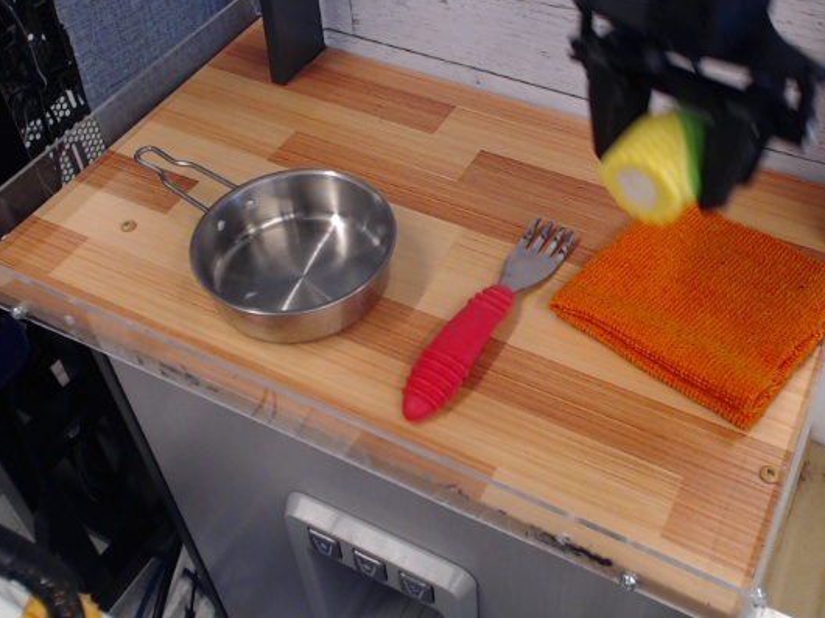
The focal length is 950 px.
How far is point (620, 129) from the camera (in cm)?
38.8
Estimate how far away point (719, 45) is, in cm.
33.9
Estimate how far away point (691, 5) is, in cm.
33.1
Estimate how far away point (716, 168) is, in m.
0.358
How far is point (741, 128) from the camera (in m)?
0.340
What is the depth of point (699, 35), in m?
0.336
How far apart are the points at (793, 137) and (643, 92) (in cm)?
7.1
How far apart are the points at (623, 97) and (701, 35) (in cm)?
5.0
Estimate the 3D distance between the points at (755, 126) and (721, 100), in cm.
1.8
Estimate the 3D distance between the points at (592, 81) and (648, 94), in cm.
3.2
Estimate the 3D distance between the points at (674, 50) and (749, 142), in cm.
4.3
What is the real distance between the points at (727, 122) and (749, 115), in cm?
0.9
